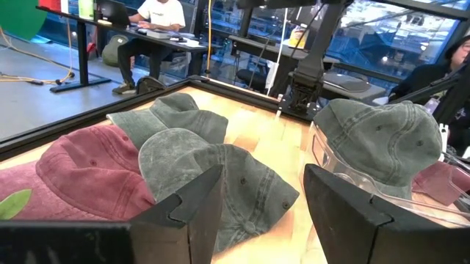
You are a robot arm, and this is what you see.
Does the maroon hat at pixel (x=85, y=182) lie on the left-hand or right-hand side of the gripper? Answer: My answer: left.
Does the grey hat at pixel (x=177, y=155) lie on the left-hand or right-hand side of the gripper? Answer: My answer: left.
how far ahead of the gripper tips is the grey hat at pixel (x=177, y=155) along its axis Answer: Roughly 6 inches.
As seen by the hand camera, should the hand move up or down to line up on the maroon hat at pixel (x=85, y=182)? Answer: The answer is down.
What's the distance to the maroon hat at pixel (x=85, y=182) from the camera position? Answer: Estimated at 10 inches.
